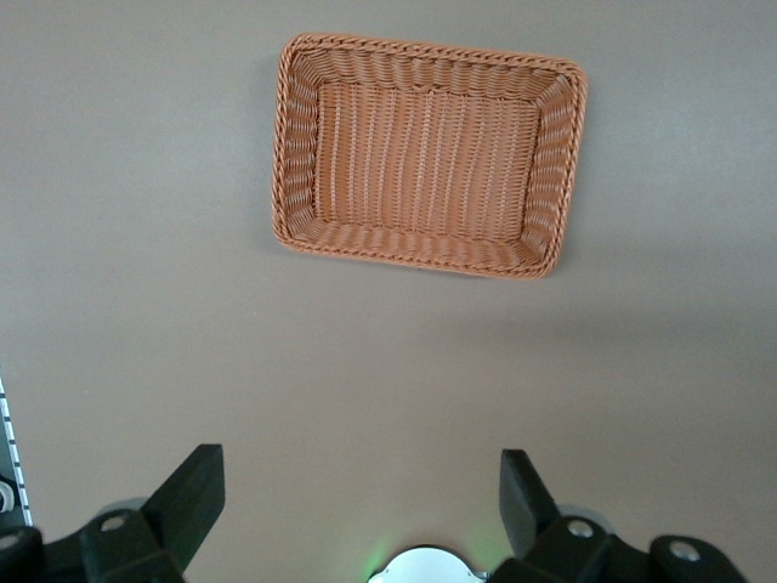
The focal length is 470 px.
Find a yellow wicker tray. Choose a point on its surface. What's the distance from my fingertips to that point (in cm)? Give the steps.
Where the fingertips would meet: at (362, 474), depth ≈ 16.4 cm
Yellow wicker tray: at (425, 154), depth ≈ 59.0 cm
Forward = object depth − fingertip depth = 59.0 − 16.4 = 42.6 cm
Right of the fingertips ≈ 5.2 cm
Down from the fingertips ≈ -24.0 cm
Distance = √(forward² + right² + down²) = √(42.6² + 5.2² + (-24.0)²) = 49.2 cm
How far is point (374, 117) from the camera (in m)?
0.585
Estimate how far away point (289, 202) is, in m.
0.573
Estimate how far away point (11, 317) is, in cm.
68.5
